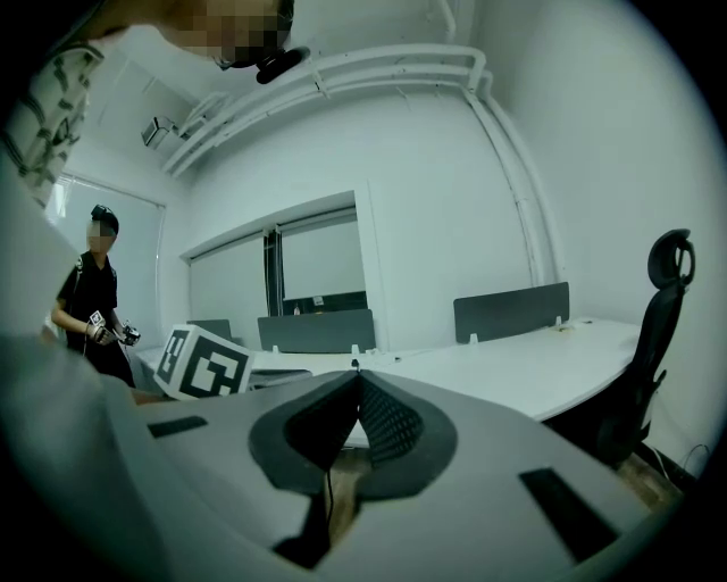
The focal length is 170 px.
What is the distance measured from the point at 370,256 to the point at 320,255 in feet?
1.471

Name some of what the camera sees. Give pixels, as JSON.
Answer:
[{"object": "office chair", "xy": [648, 365]}]

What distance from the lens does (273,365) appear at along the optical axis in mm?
816

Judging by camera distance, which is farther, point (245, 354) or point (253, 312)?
point (253, 312)

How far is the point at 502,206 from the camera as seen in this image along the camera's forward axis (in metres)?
0.870

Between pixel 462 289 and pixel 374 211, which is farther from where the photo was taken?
pixel 374 211

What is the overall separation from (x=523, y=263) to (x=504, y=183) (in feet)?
1.816

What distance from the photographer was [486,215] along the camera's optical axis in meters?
0.891

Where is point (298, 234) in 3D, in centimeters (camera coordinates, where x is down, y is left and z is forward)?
(-42.1, 52.0, 130.0)

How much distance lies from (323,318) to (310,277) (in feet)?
1.437

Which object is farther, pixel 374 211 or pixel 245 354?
pixel 374 211

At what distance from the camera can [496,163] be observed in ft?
2.861

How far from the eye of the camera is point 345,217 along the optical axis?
4.040 feet

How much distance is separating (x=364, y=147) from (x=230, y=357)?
1421 millimetres

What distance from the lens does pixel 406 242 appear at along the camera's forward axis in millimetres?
978

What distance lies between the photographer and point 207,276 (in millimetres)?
1442

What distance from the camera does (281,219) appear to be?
4.076 feet

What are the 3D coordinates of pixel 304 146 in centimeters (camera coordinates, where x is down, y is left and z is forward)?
(-115.6, 47.6, 113.8)
